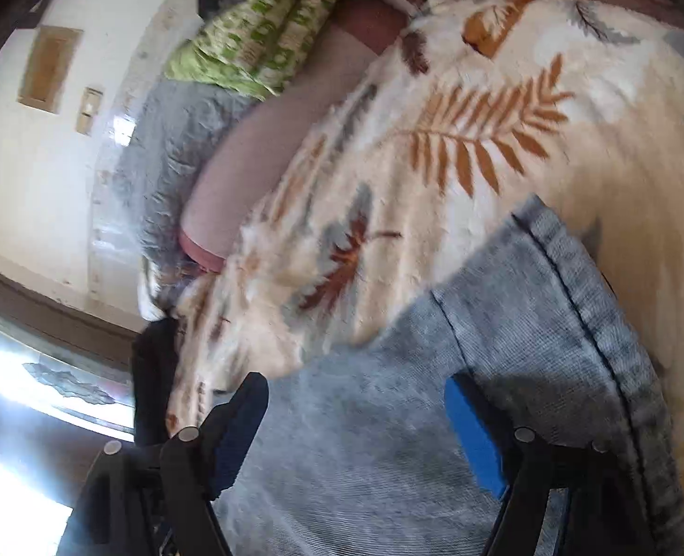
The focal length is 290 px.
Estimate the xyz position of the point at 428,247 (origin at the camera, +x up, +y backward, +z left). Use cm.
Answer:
(1.8, -16.6, -5.1)

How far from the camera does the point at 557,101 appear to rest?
0.115 m

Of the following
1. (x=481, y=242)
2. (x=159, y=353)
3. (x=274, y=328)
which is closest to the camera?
(x=481, y=242)

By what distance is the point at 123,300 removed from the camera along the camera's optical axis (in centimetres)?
118.3

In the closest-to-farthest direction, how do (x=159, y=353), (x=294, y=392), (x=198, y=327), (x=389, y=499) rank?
1. (x=389, y=499)
2. (x=294, y=392)
3. (x=198, y=327)
4. (x=159, y=353)

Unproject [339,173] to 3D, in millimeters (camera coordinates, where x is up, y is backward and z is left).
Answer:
(115, -303, 3)

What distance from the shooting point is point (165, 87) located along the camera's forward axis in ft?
1.602

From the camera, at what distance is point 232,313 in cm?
46.8

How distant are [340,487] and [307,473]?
0.036 metres

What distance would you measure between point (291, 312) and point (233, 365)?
179 millimetres

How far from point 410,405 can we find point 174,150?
653mm

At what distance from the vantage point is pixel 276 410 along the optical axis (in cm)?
22.5

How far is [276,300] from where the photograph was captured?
0.965 ft

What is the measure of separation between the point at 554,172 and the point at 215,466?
0.603ft

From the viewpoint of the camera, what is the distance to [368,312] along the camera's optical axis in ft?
0.610

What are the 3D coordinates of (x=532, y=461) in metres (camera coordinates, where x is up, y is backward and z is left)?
(-0.047, -0.052, -0.050)

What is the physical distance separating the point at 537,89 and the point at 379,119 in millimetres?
178

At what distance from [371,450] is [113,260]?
4.507 ft

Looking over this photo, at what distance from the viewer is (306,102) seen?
477mm

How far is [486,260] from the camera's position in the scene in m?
0.104

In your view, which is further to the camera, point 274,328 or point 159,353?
point 159,353

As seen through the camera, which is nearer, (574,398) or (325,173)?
(574,398)

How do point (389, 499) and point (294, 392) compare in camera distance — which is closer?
point (389, 499)
